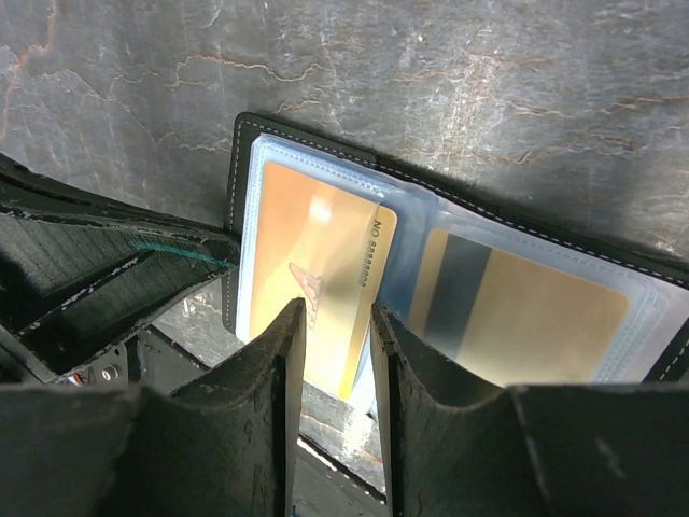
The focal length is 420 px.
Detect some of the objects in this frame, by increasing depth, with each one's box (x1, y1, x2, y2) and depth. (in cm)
- black leather wallet: [223, 113, 689, 381], 10.7 cm
- beige card: [409, 229, 629, 386], 12.6 cm
- beige card: [250, 163, 396, 400], 15.1 cm

